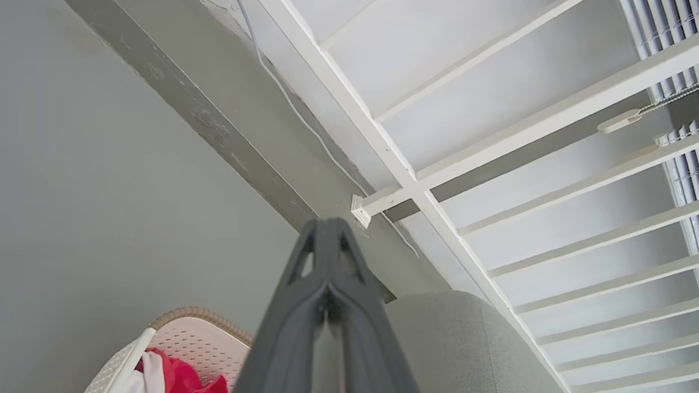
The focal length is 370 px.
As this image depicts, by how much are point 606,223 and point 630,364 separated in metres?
0.540

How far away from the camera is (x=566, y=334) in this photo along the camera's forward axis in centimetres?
122.2

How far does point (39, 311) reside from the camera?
1.232 ft

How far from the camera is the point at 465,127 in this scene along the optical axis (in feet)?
3.560

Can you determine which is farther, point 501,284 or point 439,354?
point 501,284

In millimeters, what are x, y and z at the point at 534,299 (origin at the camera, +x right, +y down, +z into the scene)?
(598, 334, 1247)

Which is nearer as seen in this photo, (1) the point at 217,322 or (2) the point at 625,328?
(1) the point at 217,322

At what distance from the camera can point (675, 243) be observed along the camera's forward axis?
1078mm

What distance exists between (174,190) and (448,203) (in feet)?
2.734

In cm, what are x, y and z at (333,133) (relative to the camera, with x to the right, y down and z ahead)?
(-4.7, -18.7, 110.7)

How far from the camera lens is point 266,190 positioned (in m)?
0.788

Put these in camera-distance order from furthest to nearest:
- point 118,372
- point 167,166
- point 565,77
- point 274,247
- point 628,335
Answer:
point 628,335
point 565,77
point 274,247
point 167,166
point 118,372

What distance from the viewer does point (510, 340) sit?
67.2 centimetres

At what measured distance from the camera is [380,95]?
3.429ft

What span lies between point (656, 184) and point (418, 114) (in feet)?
2.116

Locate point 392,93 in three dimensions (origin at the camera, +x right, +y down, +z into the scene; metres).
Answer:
(0.114, -0.280, 1.038)

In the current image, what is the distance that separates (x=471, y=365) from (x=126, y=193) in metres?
0.599

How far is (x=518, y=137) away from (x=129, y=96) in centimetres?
76.4

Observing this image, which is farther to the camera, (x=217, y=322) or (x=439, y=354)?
(x=439, y=354)

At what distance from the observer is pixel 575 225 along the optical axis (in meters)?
1.147

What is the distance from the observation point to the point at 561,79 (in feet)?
3.247

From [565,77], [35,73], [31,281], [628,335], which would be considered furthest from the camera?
[628,335]

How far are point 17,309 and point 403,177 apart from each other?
74.9 centimetres
